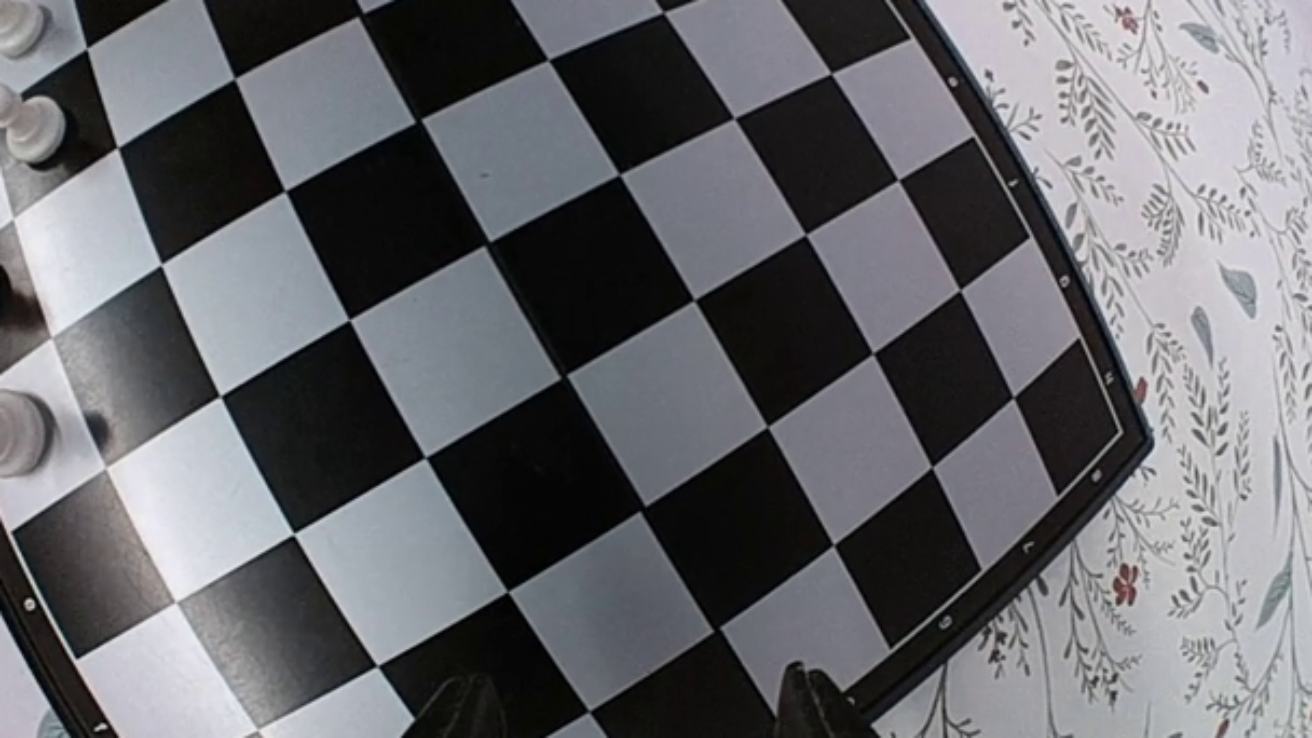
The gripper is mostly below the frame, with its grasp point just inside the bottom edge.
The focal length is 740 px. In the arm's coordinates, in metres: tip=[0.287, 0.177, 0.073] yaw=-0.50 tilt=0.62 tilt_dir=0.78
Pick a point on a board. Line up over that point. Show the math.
Board: at (547, 288)
Going straight down, the gripper lands at: (584, 626)
Offset right in the picture ≈ -0.006 m
Offset up in the picture ≈ 0.070 m
Picture right, in the arm's axes = (cos(yaw), sin(yaw)) = (cos(-0.50), sin(-0.50)) = (0.878, -0.479)
Picture up, in the arm's axes = (-sin(yaw), cos(yaw)) = (0.479, 0.878)
Move = offset right × picture right + offset up × picture up = -0.006 × (0.878, -0.479) + 0.070 × (0.479, 0.878) = (0.028, 0.064) m
Target = tip + move = (0.287, 0.177) + (0.028, 0.064) = (0.315, 0.241) m
Distance to move = √(0.028² + 0.064²) = 0.070 m
Lined up before the move (within 0.02 m)? 0.070 ≥ 0.02, so no
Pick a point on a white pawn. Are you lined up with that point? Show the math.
White pawn: at (33, 121)
Going straight down, the gripper lands at: (584, 626)
Offset right in the picture ≈ -0.126 m
Offset up in the picture ≈ 0.106 m
Picture right, in the arm's axes = (cos(yaw), sin(yaw)) = (cos(-0.50), sin(-0.50)) = (0.878, -0.479)
Picture up, in the arm's axes = (-sin(yaw), cos(yaw)) = (0.479, 0.878)
Move = offset right × picture right + offset up × picture up = -0.126 × (0.878, -0.479) + 0.106 × (0.479, 0.878) = (-0.060, 0.153) m
Target = tip + move = (0.287, 0.177) + (-0.060, 0.153) = (0.227, 0.330) m
Distance to move = √((-0.060)² + 0.153²) = 0.164 m
Lined up (within 0.02 m)? 0.164 ≥ 0.02, so no
